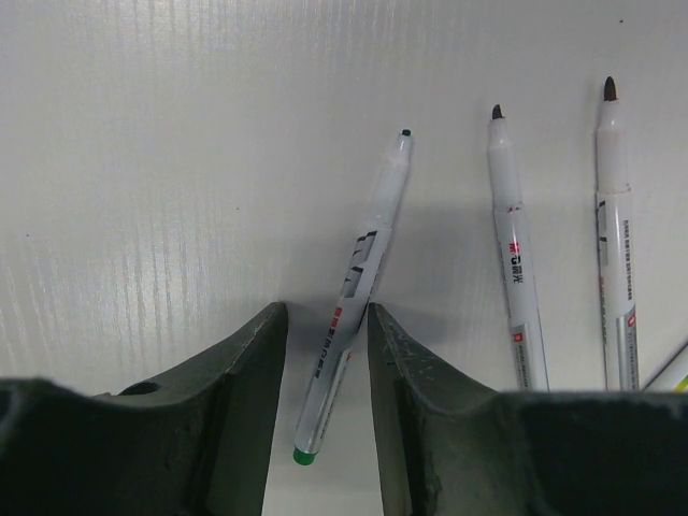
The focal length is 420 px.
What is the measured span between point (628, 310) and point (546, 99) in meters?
0.081

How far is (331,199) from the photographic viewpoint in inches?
5.39

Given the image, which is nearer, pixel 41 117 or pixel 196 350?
pixel 41 117

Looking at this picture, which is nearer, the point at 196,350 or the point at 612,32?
the point at 612,32

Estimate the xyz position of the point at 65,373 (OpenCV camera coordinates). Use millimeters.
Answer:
(-102, 41, 153)

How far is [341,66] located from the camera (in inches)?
4.87

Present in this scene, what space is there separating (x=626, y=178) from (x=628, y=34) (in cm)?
4.3

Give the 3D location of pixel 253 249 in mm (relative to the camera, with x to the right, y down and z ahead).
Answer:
(-30, -4, 141)

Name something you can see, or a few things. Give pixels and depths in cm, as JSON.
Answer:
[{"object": "green-ended pen", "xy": [349, 312], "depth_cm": 15.0}]

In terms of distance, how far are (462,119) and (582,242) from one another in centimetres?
6.2

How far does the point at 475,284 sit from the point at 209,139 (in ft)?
0.334

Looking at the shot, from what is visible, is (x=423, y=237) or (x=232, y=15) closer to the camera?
(x=232, y=15)

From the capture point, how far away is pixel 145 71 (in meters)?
0.121

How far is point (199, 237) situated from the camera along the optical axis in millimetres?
138

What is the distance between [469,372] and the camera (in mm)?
163

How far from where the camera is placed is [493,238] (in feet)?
0.475

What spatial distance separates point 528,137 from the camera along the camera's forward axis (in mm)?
134

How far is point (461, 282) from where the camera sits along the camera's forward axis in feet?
0.491
